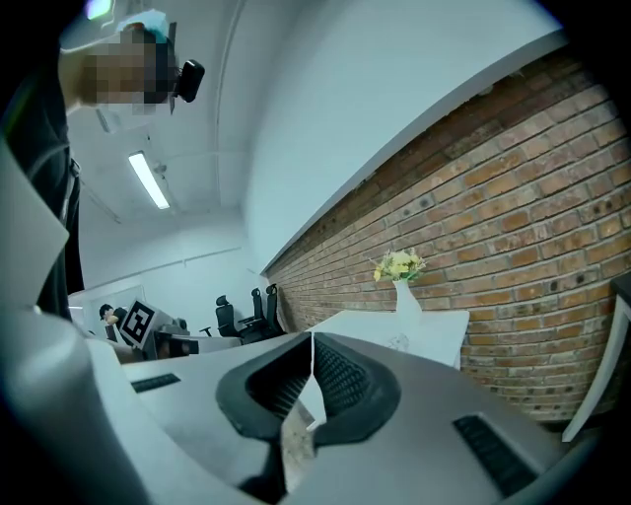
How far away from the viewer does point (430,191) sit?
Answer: Approx. 18.0 in
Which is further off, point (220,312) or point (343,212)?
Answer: Point (220,312)
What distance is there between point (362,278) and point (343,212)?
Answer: Approx. 16.1 in
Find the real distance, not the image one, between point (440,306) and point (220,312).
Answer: Approx. 114.8 in
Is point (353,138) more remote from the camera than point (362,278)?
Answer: No
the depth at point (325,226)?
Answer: Approx. 40.6 in
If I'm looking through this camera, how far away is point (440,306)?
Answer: Approx. 19.5 in
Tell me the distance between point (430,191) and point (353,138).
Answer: Approx. 14.8 in
